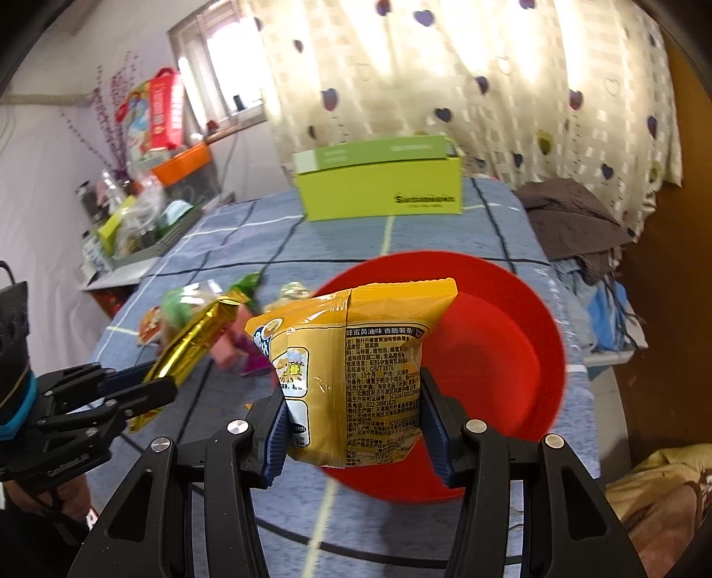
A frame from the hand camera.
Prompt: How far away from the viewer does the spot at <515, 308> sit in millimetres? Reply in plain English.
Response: The distance from the camera to the spot at <515, 308> is 220 mm.

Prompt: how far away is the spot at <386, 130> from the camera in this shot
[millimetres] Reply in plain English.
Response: The range from the camera to the spot at <386, 130> is 607 mm.

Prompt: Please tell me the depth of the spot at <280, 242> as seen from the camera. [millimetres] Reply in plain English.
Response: From where the picture was taken, the spot at <280, 242> is about 441 mm away.

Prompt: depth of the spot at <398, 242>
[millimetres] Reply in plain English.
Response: The depth of the spot at <398, 242> is 371 mm.

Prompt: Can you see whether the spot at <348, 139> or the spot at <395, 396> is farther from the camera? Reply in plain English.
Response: Between the spot at <348, 139> and the spot at <395, 396>, the object deeper in the scene is the spot at <348, 139>.

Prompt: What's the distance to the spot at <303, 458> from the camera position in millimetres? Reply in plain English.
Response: The z-distance from the camera to the spot at <303, 458> is 94 mm.

